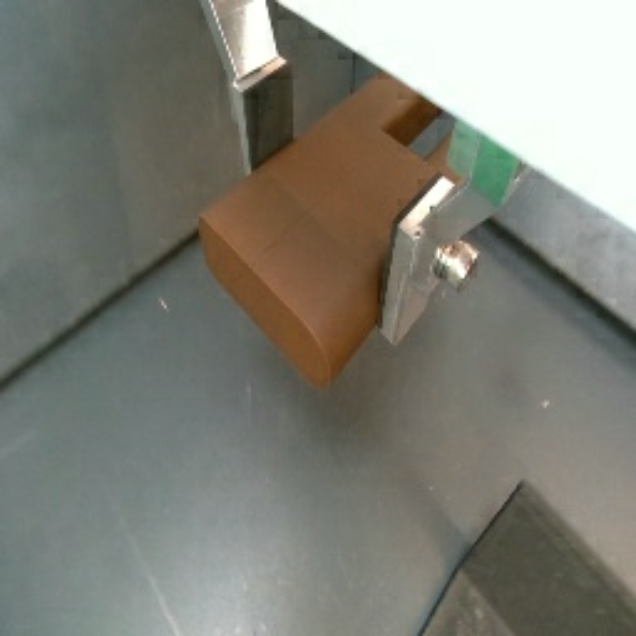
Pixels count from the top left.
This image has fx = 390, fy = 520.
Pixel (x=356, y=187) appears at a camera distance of 5.7 in.
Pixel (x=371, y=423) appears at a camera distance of 8.0 in.
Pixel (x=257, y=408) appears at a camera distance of 8.2 in.
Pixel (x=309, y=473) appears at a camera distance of 7.6 in.
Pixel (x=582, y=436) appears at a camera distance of 7.9 in.
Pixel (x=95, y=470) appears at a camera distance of 7.6 in.
